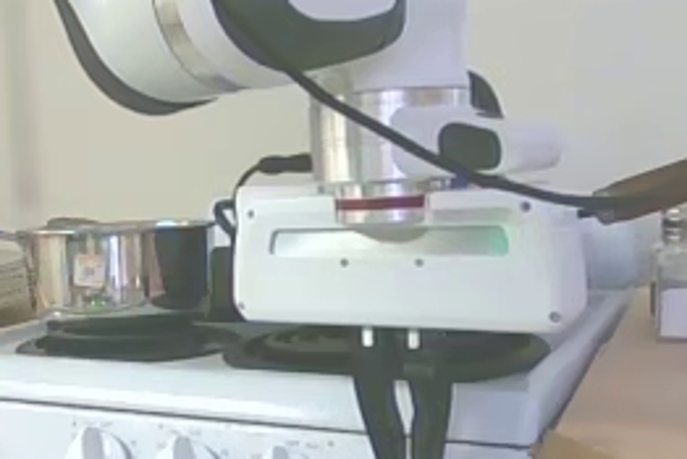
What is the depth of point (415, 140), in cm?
51.6
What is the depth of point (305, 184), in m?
0.595
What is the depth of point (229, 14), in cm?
45.8
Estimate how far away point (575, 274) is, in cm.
50.6
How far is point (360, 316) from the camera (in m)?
0.569
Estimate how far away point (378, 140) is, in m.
0.523
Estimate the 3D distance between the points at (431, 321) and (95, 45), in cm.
22.9
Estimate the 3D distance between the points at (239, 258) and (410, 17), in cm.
17.7
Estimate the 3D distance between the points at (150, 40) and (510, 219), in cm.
19.7
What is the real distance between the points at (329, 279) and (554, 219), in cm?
13.1
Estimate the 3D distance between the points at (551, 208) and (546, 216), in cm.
0.5
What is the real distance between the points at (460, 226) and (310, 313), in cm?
10.2
